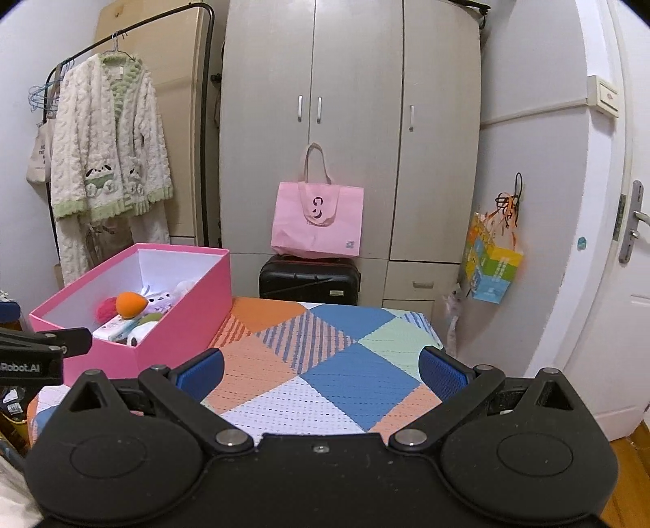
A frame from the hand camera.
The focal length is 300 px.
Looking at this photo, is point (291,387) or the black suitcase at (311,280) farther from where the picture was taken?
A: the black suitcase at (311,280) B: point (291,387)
A
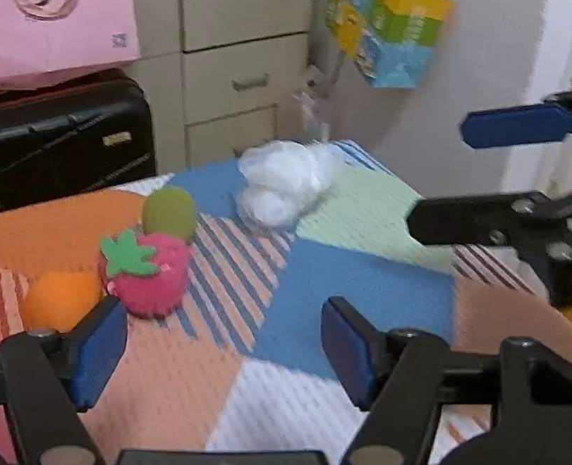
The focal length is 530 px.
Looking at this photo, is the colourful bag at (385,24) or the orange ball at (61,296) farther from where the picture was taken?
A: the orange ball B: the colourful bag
B
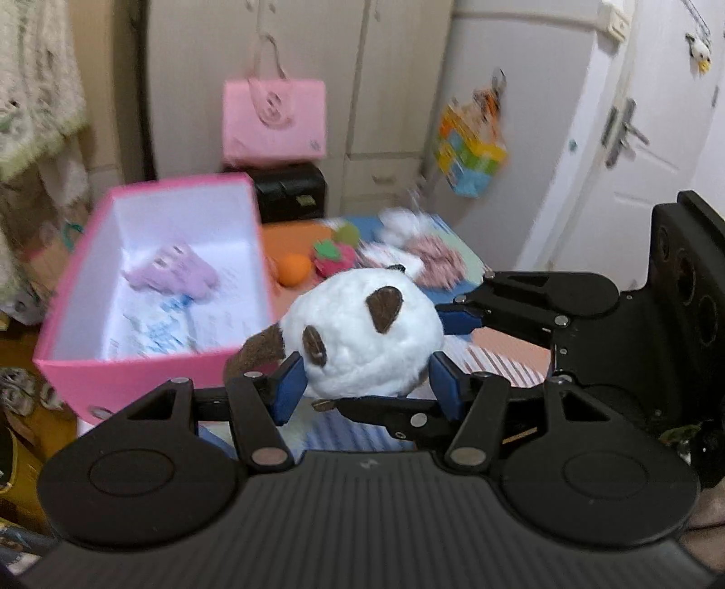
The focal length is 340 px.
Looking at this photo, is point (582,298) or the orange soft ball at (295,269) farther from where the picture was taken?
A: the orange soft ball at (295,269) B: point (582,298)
A
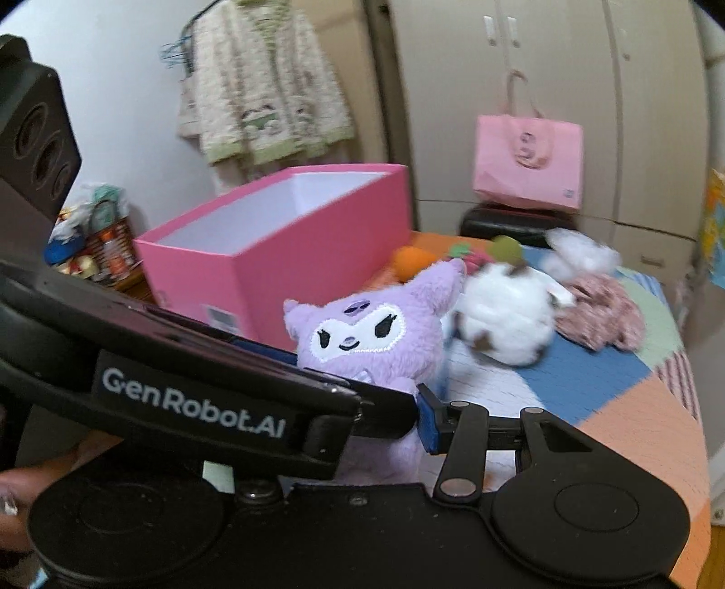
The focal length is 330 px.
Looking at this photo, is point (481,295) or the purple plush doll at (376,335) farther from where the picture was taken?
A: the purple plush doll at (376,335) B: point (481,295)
B
